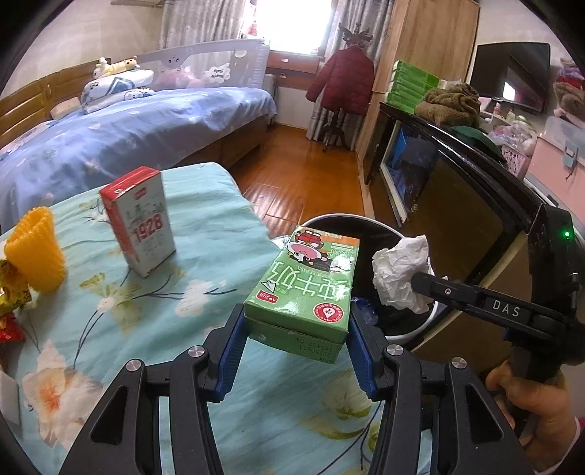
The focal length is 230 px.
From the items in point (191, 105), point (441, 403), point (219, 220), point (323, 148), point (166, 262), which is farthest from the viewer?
point (323, 148)

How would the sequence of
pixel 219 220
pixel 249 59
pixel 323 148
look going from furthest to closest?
pixel 323 148 > pixel 249 59 > pixel 219 220

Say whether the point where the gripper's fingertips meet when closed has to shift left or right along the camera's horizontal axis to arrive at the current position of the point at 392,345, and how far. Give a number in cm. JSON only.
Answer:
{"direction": "right", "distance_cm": 3.7}

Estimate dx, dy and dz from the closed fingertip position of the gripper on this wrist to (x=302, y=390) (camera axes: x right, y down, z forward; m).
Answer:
(0.005, 0.060, 0.002)

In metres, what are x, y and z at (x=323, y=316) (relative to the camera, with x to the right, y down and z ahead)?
(0.012, 0.028, 0.095)

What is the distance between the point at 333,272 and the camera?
120mm

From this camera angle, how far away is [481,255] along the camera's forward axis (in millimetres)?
292

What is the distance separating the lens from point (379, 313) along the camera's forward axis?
33.8 centimetres

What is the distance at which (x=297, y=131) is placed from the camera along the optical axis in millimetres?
2274

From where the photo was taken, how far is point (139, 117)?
0.46 m

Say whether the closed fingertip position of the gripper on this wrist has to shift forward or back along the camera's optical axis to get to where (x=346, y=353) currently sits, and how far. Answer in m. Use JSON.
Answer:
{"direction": "forward", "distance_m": 0.028}

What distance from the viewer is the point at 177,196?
0.843 ft

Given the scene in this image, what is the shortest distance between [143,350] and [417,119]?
913 mm

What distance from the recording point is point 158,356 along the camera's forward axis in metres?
0.13

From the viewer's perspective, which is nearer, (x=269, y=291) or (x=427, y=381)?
(x=427, y=381)

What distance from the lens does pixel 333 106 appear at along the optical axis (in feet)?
5.50

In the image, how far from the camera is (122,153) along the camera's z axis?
16.41 inches

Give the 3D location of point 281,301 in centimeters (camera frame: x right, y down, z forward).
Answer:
(-0.6, 2.3, 10.0)

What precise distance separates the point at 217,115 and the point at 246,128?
41.7 cm

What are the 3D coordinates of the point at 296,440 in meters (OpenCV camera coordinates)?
(0.001, 0.120, 0.105)

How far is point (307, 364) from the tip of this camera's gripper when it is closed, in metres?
0.05

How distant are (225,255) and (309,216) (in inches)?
37.68

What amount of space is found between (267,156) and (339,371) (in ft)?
5.61

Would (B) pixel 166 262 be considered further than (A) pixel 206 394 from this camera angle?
Yes

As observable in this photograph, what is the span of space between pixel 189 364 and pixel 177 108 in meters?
0.87

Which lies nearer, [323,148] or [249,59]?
[249,59]

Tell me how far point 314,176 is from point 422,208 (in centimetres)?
107.2
